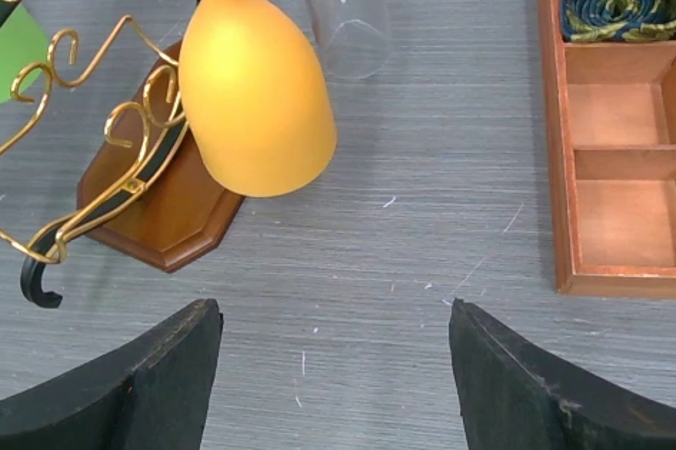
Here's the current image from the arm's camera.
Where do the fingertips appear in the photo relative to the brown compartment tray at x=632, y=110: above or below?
below
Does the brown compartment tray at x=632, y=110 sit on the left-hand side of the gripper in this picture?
no
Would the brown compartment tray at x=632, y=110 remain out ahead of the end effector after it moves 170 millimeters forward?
yes
